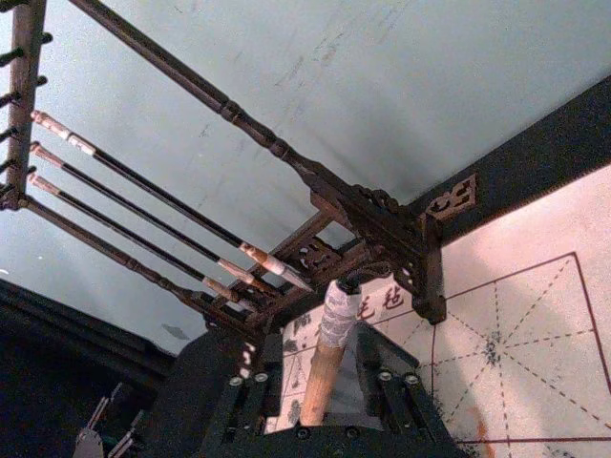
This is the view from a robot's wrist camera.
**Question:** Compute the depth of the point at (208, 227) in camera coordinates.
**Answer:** The range from the camera to the point at (208, 227) is 12.5 inches.

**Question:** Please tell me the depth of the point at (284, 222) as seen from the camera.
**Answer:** The estimated depth of the point at (284, 222) from the camera is 19.4 inches.

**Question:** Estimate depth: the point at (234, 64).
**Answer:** The point at (234, 64) appears at a camera distance of 13.5 inches.

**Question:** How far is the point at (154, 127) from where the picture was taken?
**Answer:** The camera is separated from the point at (154, 127) by 16.7 inches.

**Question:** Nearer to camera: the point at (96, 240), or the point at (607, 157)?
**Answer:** Of the point at (96, 240) and the point at (607, 157), the lower depth value goes to the point at (607, 157).

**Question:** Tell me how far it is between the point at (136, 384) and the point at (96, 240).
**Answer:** The distance of the point at (136, 384) from the point at (96, 240) is about 26.6 inches.

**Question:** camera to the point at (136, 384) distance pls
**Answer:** Relative to the camera, the point at (136, 384) sits at a depth of 36.5 inches.

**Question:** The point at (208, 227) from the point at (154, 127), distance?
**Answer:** Between the point at (208, 227) and the point at (154, 127), the distance is 7.0 inches.

